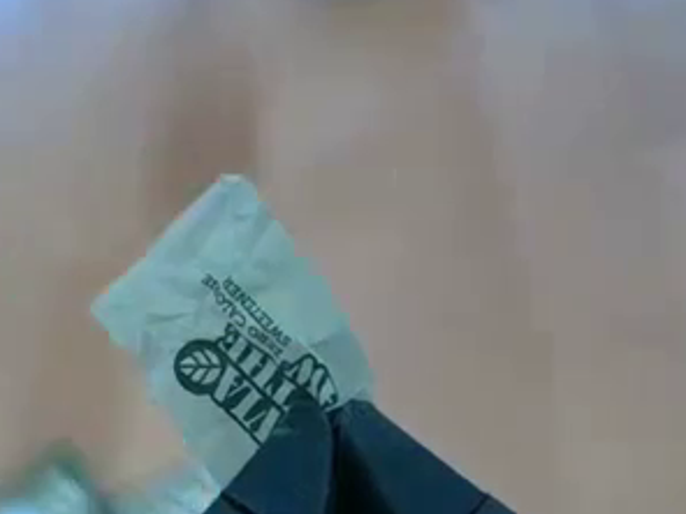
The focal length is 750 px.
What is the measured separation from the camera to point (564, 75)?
11.88 inches

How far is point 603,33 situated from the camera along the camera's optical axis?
0.308 metres

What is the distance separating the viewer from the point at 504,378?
235 mm

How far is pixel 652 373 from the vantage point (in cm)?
22.6

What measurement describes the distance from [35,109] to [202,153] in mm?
115

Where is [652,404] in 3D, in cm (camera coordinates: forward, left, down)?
(22.1, -8.7, 4.2)

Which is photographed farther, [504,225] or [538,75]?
[538,75]

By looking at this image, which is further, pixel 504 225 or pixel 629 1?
pixel 629 1

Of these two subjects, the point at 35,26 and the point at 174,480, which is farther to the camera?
the point at 35,26

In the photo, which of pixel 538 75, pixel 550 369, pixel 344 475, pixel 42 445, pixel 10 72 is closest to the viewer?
pixel 344 475

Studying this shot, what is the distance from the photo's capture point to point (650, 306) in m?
0.238

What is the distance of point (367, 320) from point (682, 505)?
108 mm

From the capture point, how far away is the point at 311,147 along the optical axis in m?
0.314

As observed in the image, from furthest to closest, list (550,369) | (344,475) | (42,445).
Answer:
(42,445) → (550,369) → (344,475)

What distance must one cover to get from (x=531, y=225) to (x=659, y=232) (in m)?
0.039

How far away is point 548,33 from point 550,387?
15.6 centimetres

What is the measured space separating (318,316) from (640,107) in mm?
208

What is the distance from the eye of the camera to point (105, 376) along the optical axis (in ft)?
0.894

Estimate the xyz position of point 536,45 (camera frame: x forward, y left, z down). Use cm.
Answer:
(31.5, -7.6, -8.4)

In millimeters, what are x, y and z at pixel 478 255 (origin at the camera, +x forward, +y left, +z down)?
(264, -45, 0)

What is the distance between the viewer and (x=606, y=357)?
0.232 metres

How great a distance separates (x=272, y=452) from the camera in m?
0.084

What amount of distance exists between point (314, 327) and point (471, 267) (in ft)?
0.505
